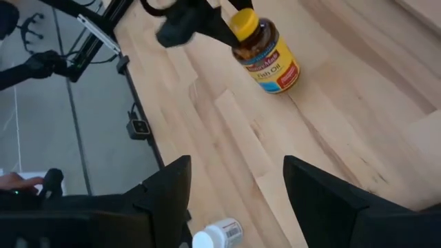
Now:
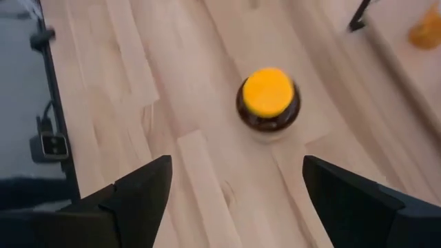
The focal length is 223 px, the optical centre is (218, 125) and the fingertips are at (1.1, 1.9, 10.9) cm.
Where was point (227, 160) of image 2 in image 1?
[251, 105]
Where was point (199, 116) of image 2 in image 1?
[225, 79]
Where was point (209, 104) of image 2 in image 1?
[231, 68]
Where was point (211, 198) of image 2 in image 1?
[245, 136]
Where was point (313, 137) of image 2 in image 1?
[316, 65]
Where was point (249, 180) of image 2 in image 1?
[270, 114]
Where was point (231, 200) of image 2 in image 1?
[260, 133]
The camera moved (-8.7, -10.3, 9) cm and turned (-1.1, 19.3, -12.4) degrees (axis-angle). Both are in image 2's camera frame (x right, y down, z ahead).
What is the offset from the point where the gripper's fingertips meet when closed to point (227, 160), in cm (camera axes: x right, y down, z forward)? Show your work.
Same point in image 1: (251, 105)
Lens distortion: small
Corrected for the turn = (251, 105) rotated by (1.1, -19.3, 12.4) degrees = (180, 100)
Shift in y = 100 - 160 = -60 px
Pixels from centre = 100 - 125 = -25 px
Depth = (focal length * move down - pixels from centre * move ahead) / shift = (223 * (-10.3) - (-25) * 9) / (-60) = (-2296.9 - (-225)) / (-60) = -2071.9 / (-60) = 34.5 cm
Right of the camera = (x - centre x) * depth / focal length = (227 - 218) * 34.5 / 223 = 1.4 cm
Down from the camera = (y - centre y) * depth / focal length = (160 - 125) * 34.5 / 223 = 5.4 cm
From the fingertips = (right, down, depth) - fingertips = (1.4, 5.4, 34.5) - (1.1, 1.9, 10.9) = (0.3, 3.5, 23.6) cm
Would closing now pinch that exact spot? no
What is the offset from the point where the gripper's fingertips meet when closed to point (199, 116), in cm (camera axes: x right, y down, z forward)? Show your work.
Same point in image 1: (225, 79)
Lens distortion: small
Corrected for the turn = (225, 79) rotated by (1.1, -19.3, 12.4) degrees = (159, 67)
Shift in y = 67 - 116 = -49 px
Pixels from centre = 67 - 125 = -58 px
Depth = (focal length * move down - pixels from centre * move ahead) / shift = (223 * (-10.3) - (-58) * 9) / (-49) = (-2296.9 - (-522)) / (-49) = -1774.9 / (-49) = 36.2 cm
Right of the camera = (x - centre x) * depth / focal length = (199 - 218) * 36.2 / 223 = -3.1 cm
Down from the camera = (y - centre y) * depth / focal length = (116 - 125) * 36.2 / 223 = -1.5 cm
From the fingertips = (right, down, depth) - fingertips = (-3.1, -1.5, 36.2) - (1.1, 1.9, 10.9) = (-4.2, -3.4, 25.3) cm
Would closing now pinch that exact spot? no
